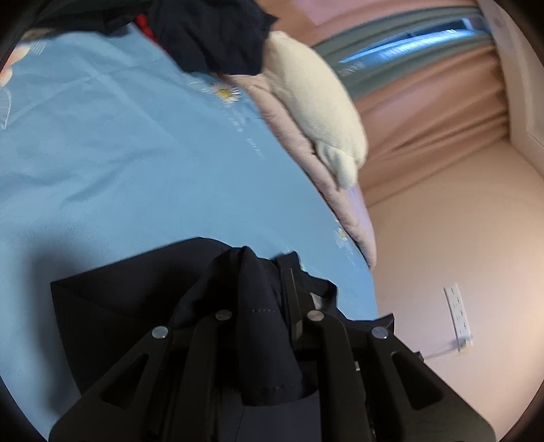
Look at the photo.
### What's the camera's distance to the surface at (282,244)? [mm] Leave out the unit.
349

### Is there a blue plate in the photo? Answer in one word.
No

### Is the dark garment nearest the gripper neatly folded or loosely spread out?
It is loosely spread out and rumpled.

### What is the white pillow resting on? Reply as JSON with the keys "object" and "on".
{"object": "white pillow", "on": "pink folded bedding"}

### does the surface at (426,336) exceed 390mm in distance from the camera
Yes or no?
Yes

### Verify: the pink quilt located at (344,204) has smaller depth from the camera than the light blue bedsheet located at (119,153). Yes or no?
No

### Does the surface at (172,346) appear closer to the camera than the white pillow located at (317,102) in this picture? Yes or no?
Yes

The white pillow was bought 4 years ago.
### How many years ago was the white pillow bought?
The white pillow was bought 4 years ago.

